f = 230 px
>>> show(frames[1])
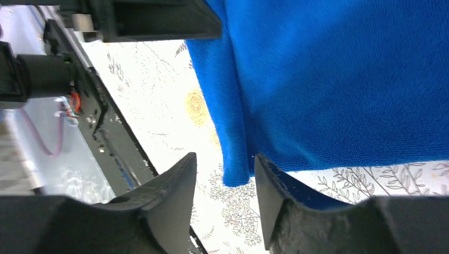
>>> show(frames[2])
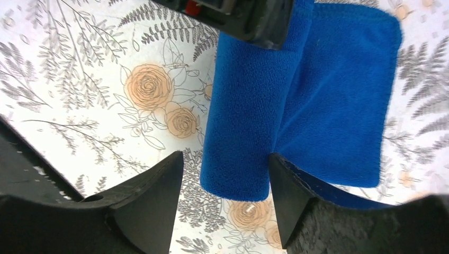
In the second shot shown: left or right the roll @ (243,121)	right
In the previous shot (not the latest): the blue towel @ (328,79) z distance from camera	137 mm
